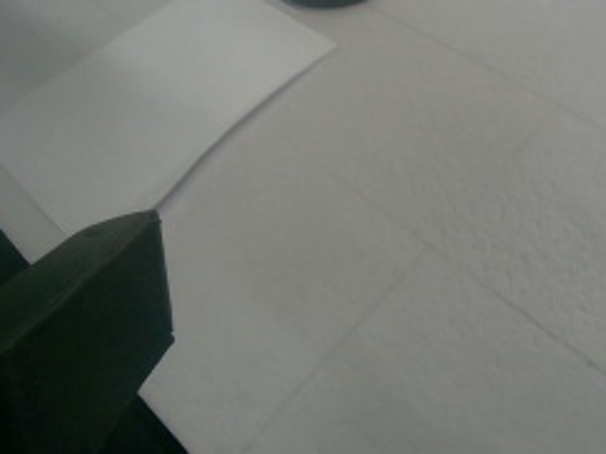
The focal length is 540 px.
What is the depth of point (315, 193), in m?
0.23
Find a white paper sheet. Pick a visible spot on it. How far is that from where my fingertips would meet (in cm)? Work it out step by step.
Where the fingertips would meet: pixel (428, 227), depth ~ 11.2 cm
White paper sheet: pixel (98, 140), depth ~ 24.7 cm
Ahead = object depth - fingertip depth = 24.7 - 11.2 = 13.5 cm
Right of the fingertips ~ -14.0 cm
Down from the fingertips ~ -3.2 cm
Straight-line distance = sqrt(ahead**2 + right**2 + down**2) = sqrt(13.5**2 + (-14.0)**2 + (-3.2)**2) = 19.7 cm
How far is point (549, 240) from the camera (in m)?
0.21
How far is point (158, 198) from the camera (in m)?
0.23
